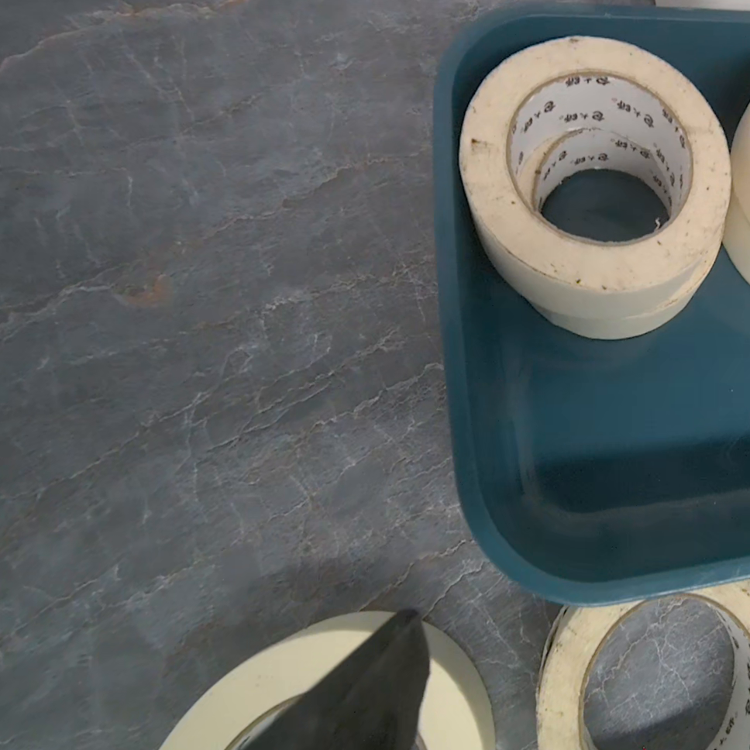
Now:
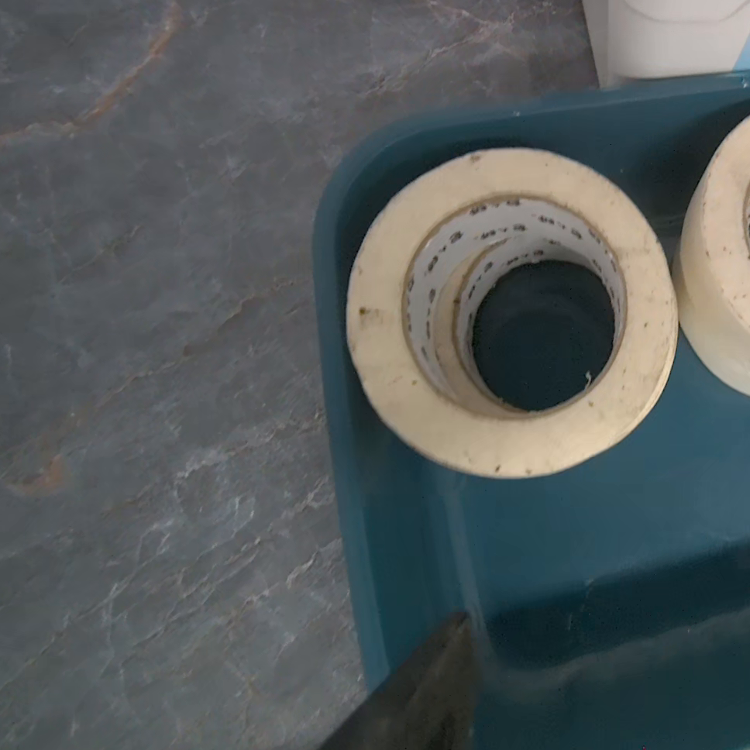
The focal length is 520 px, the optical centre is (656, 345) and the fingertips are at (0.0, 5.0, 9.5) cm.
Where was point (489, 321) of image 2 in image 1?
[551, 214]
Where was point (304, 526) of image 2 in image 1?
[373, 366]
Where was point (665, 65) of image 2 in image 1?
out of view
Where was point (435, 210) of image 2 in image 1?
[538, 74]
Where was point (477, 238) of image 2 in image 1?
[562, 119]
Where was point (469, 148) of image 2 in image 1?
[569, 34]
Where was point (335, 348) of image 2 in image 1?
[447, 169]
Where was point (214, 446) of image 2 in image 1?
[300, 286]
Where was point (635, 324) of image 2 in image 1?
[699, 187]
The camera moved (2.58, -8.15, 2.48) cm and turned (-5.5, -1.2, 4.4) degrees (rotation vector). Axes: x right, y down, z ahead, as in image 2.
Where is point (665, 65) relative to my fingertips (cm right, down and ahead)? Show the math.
Match in image 1: out of view, so can't triangulate
Depth by eye: about 21.9 cm
Right of the camera: about 0.4 cm
Down from the camera: about -11.1 cm
From the fingertips = (right, down, depth) - fingertips = (0.4, -11.1, 21.9) - (0.0, 5.0, 9.5) = (0.4, -16.1, 12.4) cm
Would closing now pinch that exact spot? no
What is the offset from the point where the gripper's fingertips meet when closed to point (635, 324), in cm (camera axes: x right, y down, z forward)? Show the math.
Match in image 1: (699, 187)
Lens distortion: small
Corrected for the turn = (699, 187) rotated by (5.5, 1.2, -4.4) degrees = (697, 127)
Shift in y = 127 - 324 = -197 px
Pixels from centre = 127 - 345 = -218 px
Depth = (focal length * move down - pixels from centre * move ahead) / shift = (520 * (-8.15) - (-218) * 2.48) / (-197) = (-4238 - (-540.64)) / (-197) = -3697.36 / (-197) = 18.8 cm
Right of the camera = (x - centre x) * depth / focal length = (635 - 656) * 18.8 / 520 = -0.8 cm
Down from the camera = (y - centre y) * depth / focal length = (324 - 345) * 18.8 / 520 = -0.8 cm
From the fingertips = (right, down, depth) - fingertips = (-0.8, -0.8, 18.8) - (0.0, 5.0, 9.5) = (-0.8, -5.8, 9.3) cm
Would closing now pinch that exact spot? no
